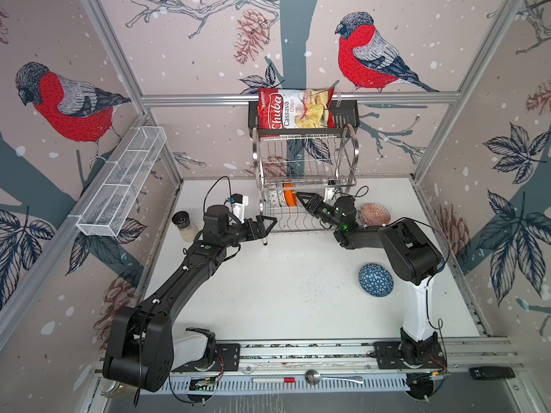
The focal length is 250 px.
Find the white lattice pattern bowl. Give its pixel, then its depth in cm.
(281, 197), 100.5 cm
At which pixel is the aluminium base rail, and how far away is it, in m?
(257, 366), 0.729 m
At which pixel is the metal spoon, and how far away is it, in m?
(312, 377), 0.690 m
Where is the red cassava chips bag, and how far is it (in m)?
(278, 109), 0.910 m
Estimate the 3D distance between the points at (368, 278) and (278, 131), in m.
0.62
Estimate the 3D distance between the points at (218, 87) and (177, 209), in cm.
56.9
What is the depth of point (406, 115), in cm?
105.2
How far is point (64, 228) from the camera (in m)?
0.62
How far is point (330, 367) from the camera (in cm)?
73.0
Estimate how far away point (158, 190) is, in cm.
113.3
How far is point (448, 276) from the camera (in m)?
0.93
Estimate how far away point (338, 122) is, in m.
0.97
